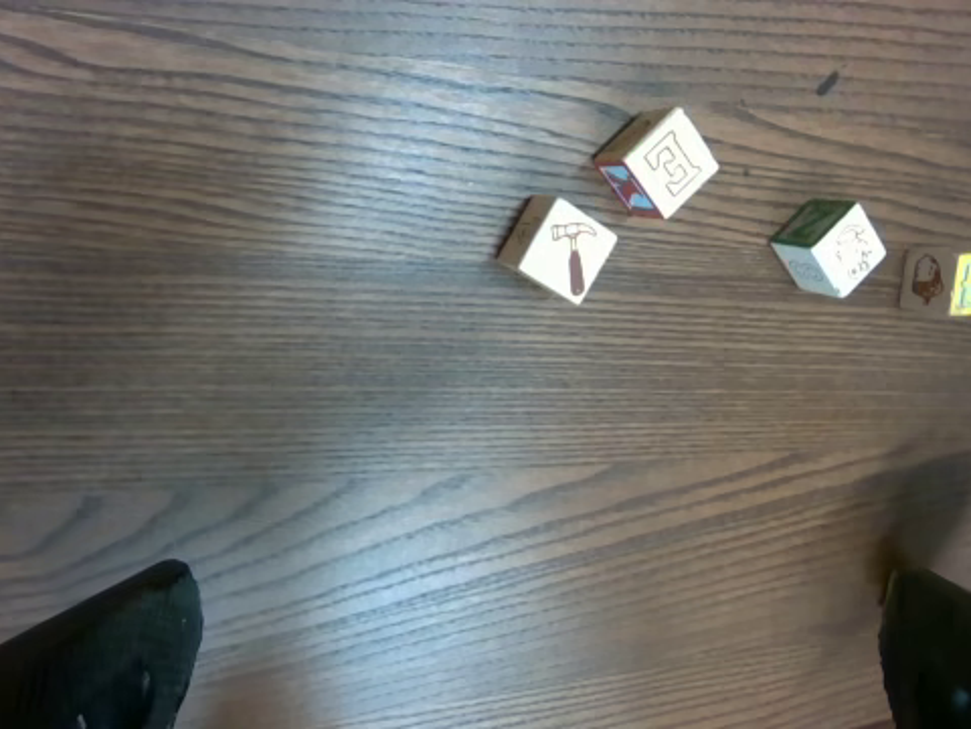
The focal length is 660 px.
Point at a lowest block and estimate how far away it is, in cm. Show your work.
Position in the image: (559, 244)
Edge pixels: (518, 223), (600, 270)
Size in the image = √((600 − 518)² + (270 − 223)²) = 95 px
Physical size ≈ 3.6 cm
Distance from the camera = focal length × physical size ÷ size in the image = 660 × 3.6 ÷ 95 = 25.0 cm
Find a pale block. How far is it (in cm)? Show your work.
Position in the image: (828, 246)
Edge pixels: (795, 281), (865, 211)
Size in the image = √((865 − 795)² + (281 − 211)²) = 99 px
Physical size ≈ 4.2 cm
Distance from the camera = focal length × physical size ÷ size in the image = 660 × 4.2 ÷ 99 = 28.0 cm
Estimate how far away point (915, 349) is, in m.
0.35
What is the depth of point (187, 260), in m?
0.23
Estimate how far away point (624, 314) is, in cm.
29.2
